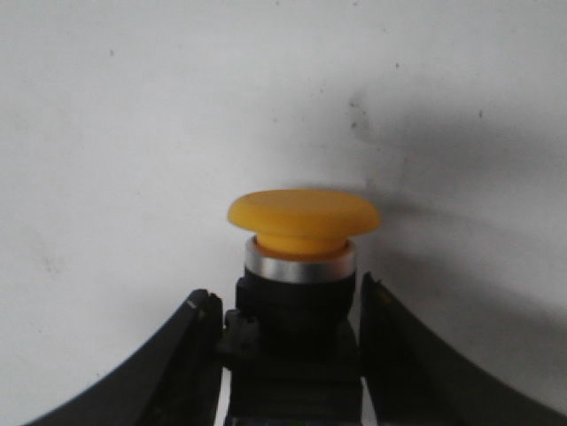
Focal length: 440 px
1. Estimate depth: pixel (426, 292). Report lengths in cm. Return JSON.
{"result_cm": 14.8}
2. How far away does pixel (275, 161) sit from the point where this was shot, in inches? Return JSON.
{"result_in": 6.0}
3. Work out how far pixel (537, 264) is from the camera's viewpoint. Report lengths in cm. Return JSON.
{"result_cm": 14.0}
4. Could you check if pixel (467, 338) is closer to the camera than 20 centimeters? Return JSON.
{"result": true}
